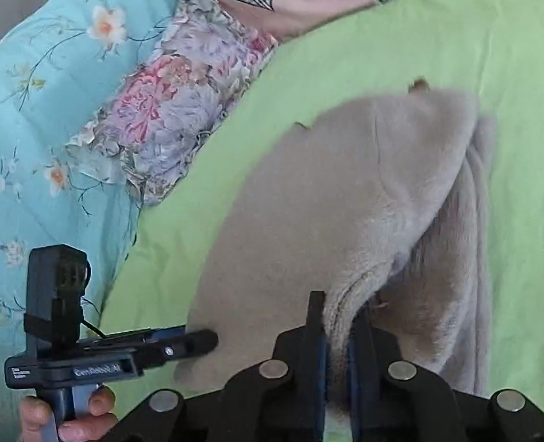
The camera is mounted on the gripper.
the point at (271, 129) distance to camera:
52 cm.
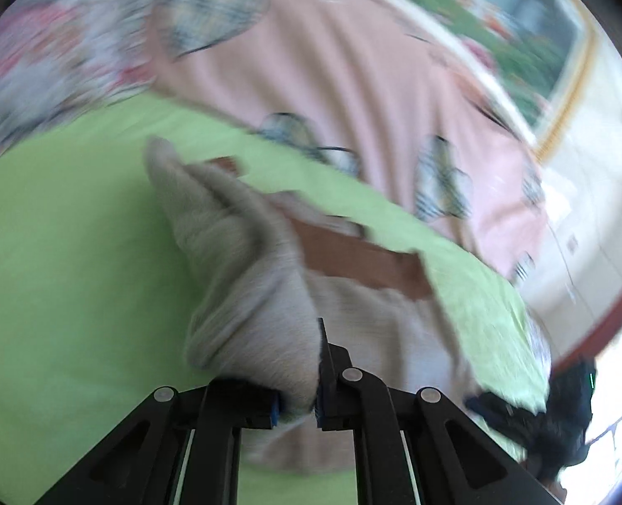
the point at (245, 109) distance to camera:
40 cm.
